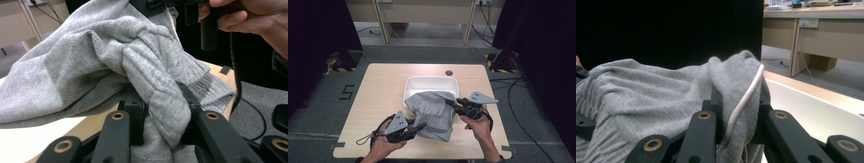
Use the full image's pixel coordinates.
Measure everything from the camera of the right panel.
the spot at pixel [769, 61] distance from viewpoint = 232.1cm.
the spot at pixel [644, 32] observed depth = 77.8cm.
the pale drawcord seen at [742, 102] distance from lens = 7.9cm.
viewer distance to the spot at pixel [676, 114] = 11.9cm.
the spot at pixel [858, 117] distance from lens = 24.5cm.
